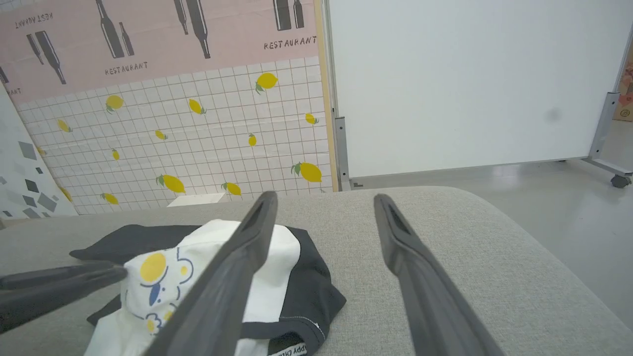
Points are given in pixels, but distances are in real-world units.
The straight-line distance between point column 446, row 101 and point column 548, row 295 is 87.6 cm.
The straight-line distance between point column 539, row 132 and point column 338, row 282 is 118.1 cm.
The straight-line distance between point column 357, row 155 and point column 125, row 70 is 91.1 cm.
